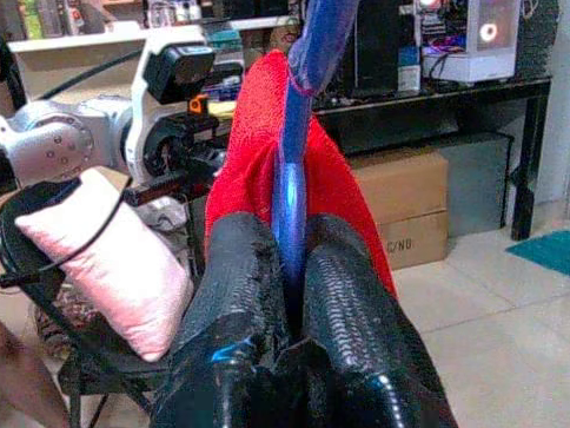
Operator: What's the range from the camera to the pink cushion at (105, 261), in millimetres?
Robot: 876 millimetres
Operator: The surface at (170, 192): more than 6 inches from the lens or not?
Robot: Yep
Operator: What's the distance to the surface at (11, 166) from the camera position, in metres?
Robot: 0.345 metres
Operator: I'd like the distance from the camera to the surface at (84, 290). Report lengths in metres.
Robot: 0.872 metres
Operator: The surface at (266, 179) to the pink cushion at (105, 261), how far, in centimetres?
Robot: 84.4 centimetres
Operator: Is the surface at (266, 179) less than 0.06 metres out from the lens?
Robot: Nope
